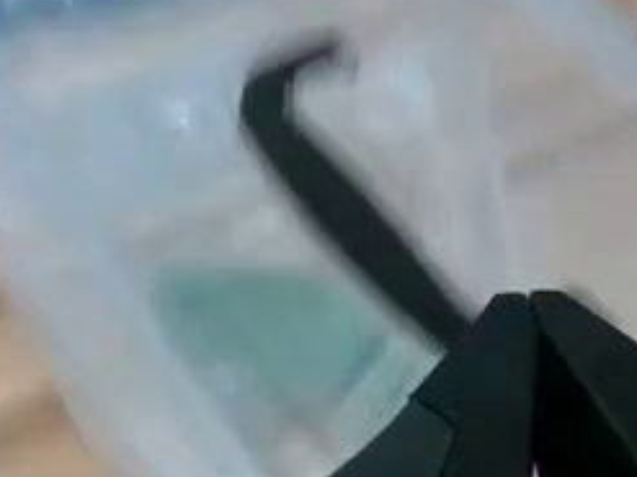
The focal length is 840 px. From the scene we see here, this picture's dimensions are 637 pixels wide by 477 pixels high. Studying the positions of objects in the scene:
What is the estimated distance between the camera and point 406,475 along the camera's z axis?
0.062 meters

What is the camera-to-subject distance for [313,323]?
1.160 feet

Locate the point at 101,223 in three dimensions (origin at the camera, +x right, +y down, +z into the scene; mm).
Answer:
(-89, -7, 367)

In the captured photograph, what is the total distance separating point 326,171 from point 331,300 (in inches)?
3.22

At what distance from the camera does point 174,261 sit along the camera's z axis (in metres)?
0.364

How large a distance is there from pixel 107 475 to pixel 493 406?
0.264 meters

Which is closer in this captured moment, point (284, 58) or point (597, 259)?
point (597, 259)

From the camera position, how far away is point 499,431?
2.64 inches

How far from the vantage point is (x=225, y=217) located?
385 millimetres

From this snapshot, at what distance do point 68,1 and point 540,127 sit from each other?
266 millimetres

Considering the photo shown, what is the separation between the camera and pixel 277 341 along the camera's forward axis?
34.5 centimetres

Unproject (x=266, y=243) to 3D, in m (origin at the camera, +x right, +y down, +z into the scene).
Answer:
(-0.021, 0.002, 0.379)

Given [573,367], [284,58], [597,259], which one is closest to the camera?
[573,367]

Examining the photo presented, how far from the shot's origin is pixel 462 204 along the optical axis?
16.42 inches

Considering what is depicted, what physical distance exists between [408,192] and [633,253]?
0.120 meters

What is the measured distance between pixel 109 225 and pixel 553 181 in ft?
0.740

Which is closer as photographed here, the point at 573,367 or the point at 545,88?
the point at 573,367

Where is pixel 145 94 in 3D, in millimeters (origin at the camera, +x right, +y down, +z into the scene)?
(-84, -72, 426)

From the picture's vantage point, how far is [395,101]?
1.514 feet

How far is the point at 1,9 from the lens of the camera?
1.440 feet

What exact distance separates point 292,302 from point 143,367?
0.230 ft

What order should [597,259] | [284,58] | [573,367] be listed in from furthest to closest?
[284,58], [597,259], [573,367]

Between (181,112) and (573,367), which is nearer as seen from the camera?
(573,367)
